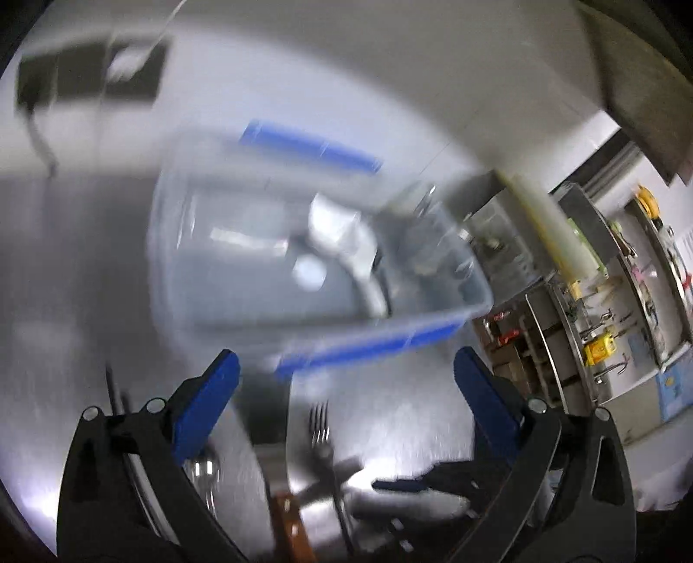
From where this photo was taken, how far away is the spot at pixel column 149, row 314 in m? 0.258 m
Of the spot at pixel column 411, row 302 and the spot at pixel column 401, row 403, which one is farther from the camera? the spot at pixel column 411, row 302
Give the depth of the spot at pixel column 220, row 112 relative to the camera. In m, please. 0.309 m
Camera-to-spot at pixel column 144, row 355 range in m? 0.232 m
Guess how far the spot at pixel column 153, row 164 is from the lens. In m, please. 0.333 m
